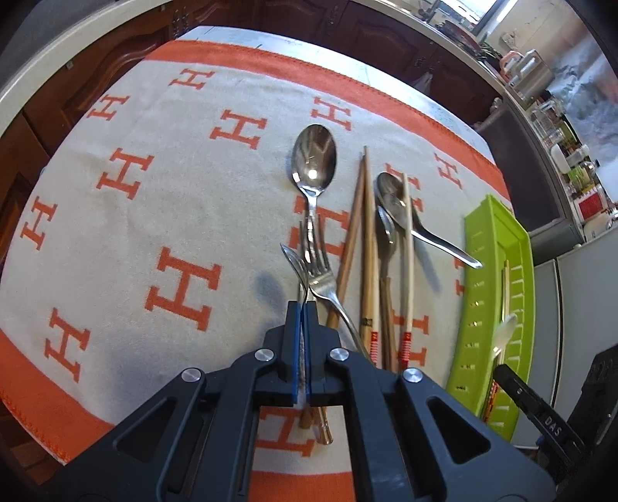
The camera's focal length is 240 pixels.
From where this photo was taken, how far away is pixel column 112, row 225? ~0.137 m
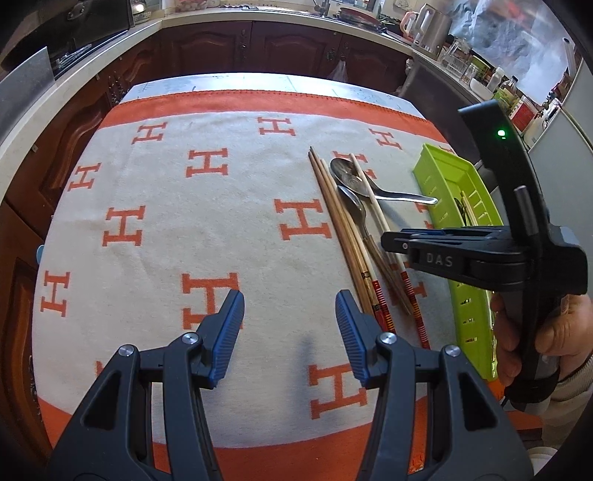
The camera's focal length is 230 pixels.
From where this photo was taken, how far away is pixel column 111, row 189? ~0.191 m
